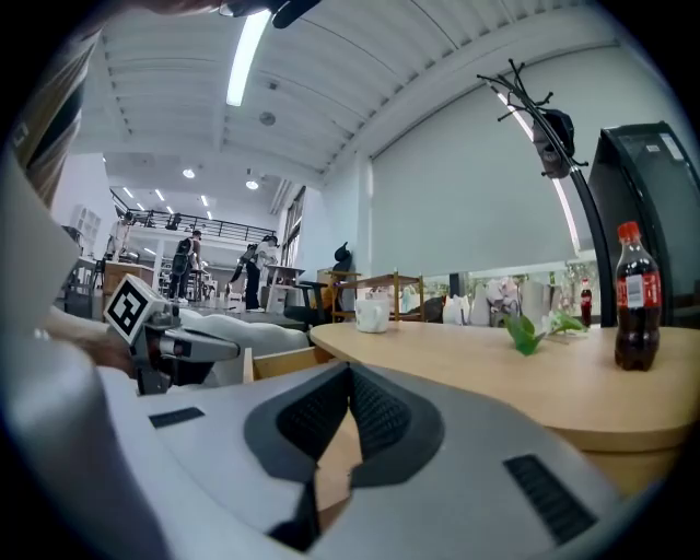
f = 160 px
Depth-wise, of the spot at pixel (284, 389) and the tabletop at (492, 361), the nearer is the spot at pixel (284, 389).
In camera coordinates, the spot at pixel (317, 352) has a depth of 0.41 m.
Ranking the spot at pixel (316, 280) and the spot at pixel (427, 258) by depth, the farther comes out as the spot at pixel (316, 280).
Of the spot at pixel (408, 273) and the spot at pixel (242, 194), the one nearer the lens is the spot at pixel (408, 273).
